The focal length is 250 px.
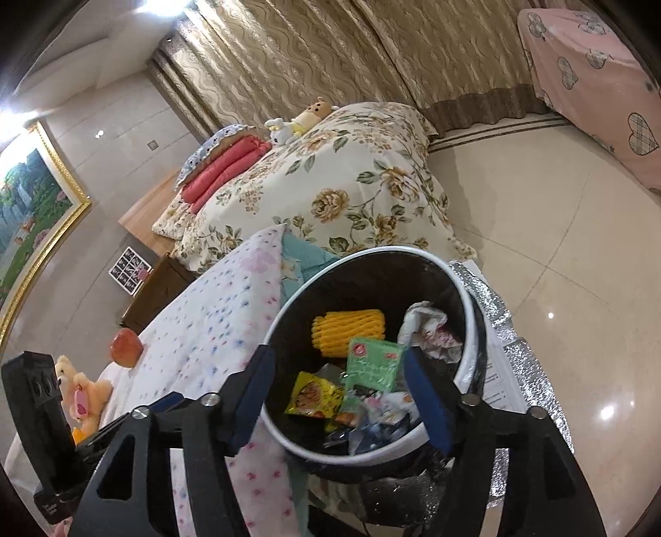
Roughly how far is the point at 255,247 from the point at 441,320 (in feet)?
0.996

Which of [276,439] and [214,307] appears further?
[214,307]

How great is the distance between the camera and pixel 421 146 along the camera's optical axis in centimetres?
108.9

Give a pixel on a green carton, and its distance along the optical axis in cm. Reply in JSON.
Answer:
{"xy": [374, 364], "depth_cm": 21.3}

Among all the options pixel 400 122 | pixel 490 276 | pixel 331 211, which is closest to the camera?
pixel 490 276

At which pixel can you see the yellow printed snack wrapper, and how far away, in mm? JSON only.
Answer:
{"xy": [314, 397], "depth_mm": 224}

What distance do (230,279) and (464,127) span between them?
6.261 ft

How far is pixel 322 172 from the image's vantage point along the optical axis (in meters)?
0.812

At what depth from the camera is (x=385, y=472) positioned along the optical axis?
14.2cm

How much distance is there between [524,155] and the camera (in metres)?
0.931

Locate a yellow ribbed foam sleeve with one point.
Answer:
(349,333)

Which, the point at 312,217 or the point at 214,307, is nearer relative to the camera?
the point at 214,307

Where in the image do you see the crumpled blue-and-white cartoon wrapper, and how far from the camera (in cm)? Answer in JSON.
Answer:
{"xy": [384, 413], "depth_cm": 19.8}

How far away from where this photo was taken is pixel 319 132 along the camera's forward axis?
0.875 metres

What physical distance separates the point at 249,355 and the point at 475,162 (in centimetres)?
139.4

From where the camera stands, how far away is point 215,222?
115.7 centimetres

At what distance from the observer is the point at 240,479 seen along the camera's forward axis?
14.0cm

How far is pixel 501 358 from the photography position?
1.075 ft

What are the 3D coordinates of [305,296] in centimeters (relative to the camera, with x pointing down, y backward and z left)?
(1.5, -28.4, 3.4)

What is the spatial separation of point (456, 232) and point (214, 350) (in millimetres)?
875

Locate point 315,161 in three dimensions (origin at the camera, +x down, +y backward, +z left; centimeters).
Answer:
(-42.2, -80.7, 6.9)
